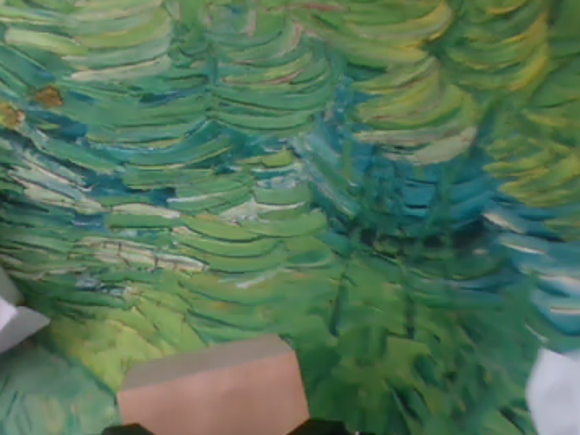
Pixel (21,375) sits 34.9 centimeters from the camera.
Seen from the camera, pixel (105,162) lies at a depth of 35.2 centimeters.
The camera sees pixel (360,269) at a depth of 36.9 centimeters.
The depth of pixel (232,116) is 36.0 centimeters.
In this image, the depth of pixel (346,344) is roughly 37.0 centimeters.
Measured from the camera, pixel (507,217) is 37.8 centimeters away.
